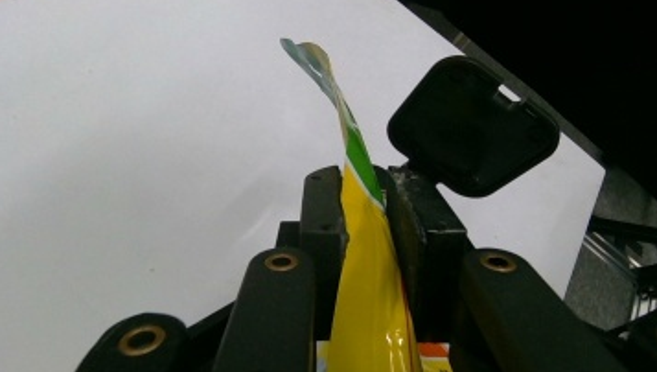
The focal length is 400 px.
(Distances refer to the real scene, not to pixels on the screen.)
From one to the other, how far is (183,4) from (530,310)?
1.223 feet

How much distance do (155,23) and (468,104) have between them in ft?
0.877

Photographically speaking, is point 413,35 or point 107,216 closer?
point 107,216

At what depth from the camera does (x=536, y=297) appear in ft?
0.210

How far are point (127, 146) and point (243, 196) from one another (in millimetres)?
89

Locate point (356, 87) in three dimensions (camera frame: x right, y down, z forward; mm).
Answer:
(26, -92, 375)

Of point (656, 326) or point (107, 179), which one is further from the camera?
point (107, 179)

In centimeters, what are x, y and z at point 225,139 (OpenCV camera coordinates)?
(-8.0, -3.6, 31.0)

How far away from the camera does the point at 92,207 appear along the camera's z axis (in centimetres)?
25.8

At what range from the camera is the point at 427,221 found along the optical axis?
83 millimetres

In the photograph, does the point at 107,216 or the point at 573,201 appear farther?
the point at 573,201

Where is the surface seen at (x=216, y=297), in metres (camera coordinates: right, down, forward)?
(-0.074, 0.074, 0.261)

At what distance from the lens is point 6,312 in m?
0.220

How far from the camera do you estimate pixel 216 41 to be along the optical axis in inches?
13.55

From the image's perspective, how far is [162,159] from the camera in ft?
0.941

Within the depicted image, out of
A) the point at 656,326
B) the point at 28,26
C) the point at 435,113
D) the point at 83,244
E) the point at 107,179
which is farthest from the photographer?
the point at 28,26

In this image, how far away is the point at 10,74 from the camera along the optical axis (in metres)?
0.276

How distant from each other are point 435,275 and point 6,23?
35.9 centimetres

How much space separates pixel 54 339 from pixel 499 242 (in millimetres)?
340

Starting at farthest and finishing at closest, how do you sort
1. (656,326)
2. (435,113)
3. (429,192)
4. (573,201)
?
1. (573,201)
2. (435,113)
3. (429,192)
4. (656,326)

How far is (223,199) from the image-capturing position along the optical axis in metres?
0.290

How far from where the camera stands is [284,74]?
354mm
